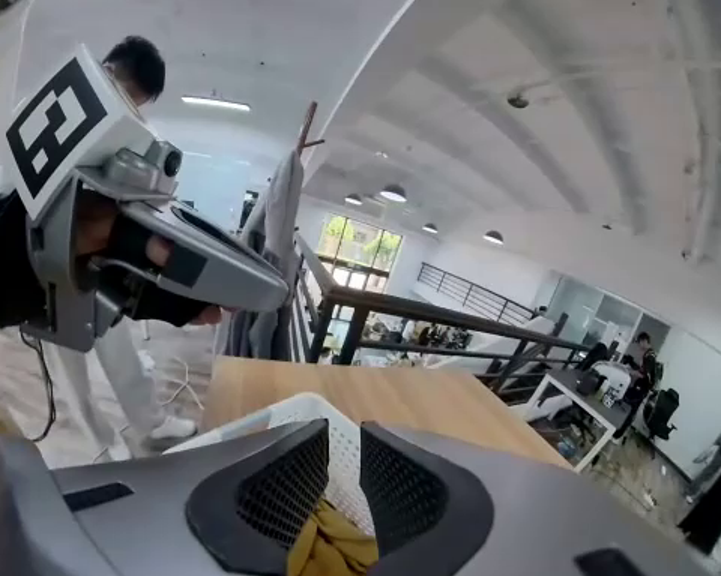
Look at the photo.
Question: What's the distance from my viewpoint to the spot at pixel (433,143)? In inches, please.
Answer: Its depth is about 159.8 in.

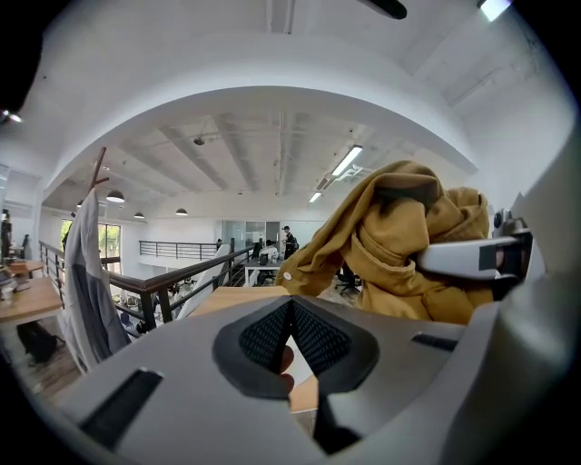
Question: What's the distance from my viewpoint to the spot at pixel (267,281)? In inches, please.
Answer: Its depth is about 148.8 in.

